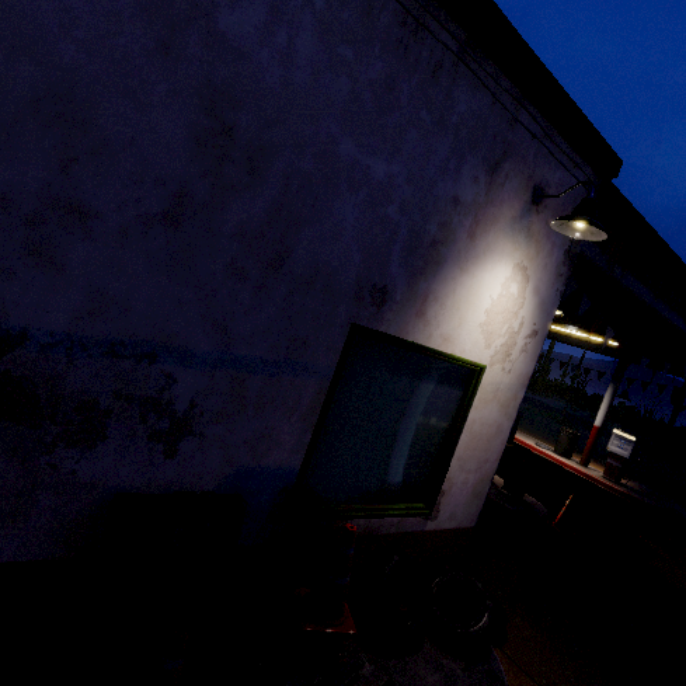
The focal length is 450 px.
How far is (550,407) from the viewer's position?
32.3 metres

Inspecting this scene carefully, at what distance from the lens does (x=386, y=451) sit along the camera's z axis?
3.98 metres

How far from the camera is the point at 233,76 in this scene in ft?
7.80

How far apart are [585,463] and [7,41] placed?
16410mm

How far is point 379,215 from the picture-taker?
10.4ft

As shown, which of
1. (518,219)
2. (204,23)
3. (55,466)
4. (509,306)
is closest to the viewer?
(204,23)

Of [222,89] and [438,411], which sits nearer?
[222,89]

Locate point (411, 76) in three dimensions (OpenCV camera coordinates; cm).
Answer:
(48, -184, 300)

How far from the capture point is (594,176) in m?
4.55

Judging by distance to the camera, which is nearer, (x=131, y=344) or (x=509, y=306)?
(x=131, y=344)

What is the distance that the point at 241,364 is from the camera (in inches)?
114

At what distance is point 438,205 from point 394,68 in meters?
1.02

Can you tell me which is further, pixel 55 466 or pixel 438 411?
pixel 438 411

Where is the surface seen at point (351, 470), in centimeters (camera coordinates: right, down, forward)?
(8, 106, 380)

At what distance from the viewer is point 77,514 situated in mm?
2590

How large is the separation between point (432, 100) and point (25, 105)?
2.47m

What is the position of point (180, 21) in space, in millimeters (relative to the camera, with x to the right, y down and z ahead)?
(-803, -1594, 2171)

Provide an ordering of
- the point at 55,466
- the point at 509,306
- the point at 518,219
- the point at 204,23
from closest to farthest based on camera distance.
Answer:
the point at 204,23
the point at 55,466
the point at 518,219
the point at 509,306

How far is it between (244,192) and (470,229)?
201 centimetres

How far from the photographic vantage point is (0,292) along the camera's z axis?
2.10 metres

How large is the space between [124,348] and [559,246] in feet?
13.5

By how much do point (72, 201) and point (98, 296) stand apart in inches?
18.8

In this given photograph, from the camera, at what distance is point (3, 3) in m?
1.82
